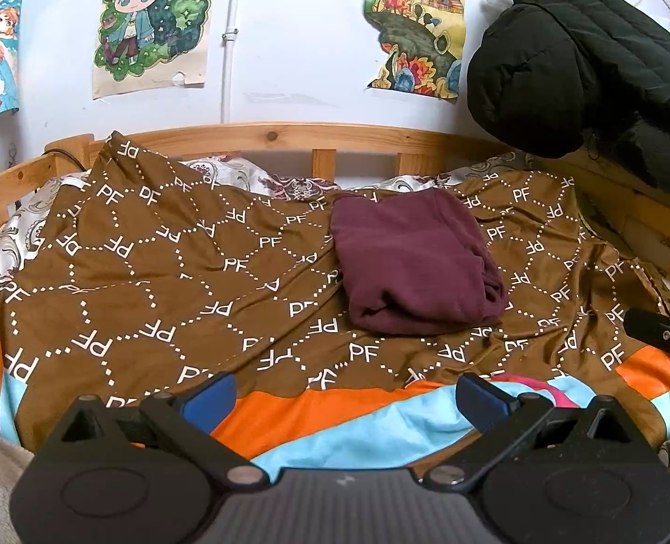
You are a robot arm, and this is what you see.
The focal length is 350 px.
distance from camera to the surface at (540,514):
1.5 inches.
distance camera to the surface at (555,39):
15.4 inches.
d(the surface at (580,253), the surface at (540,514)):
21.6 inches.
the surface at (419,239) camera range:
17.0 inches.
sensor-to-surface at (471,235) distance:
17.6 inches.
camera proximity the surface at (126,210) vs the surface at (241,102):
The surface at (126,210).
